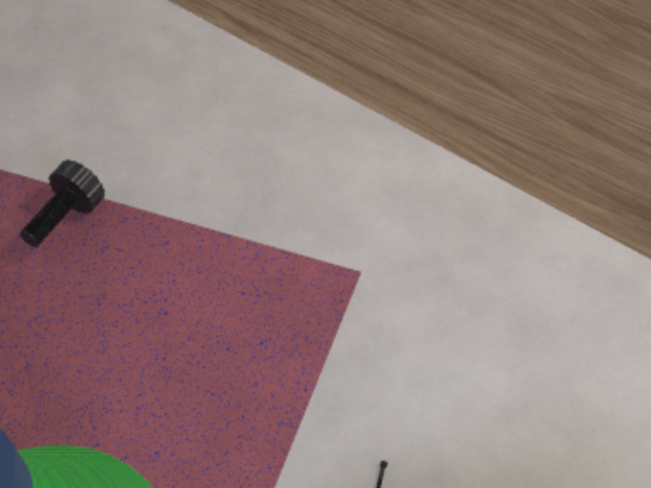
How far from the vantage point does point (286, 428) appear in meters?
0.554

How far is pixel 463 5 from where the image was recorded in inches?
75.91

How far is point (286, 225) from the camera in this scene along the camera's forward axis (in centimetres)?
65.6

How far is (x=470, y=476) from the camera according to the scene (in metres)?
0.536
